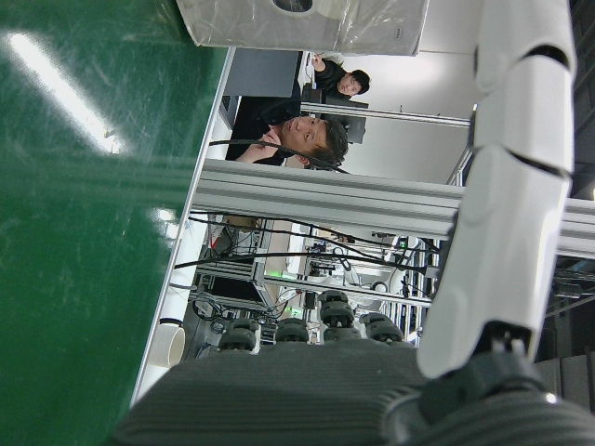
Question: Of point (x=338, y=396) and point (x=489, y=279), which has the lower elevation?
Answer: point (x=338, y=396)

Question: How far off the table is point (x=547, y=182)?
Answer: 0.163 m

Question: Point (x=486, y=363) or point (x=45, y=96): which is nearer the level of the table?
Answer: point (x=45, y=96)

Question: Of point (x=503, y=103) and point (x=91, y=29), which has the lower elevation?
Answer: point (x=91, y=29)

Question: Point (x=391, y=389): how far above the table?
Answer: 0.143 m

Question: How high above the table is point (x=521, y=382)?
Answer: 0.159 m

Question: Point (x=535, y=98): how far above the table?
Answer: 0.161 m

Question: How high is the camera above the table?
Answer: 0.129 m

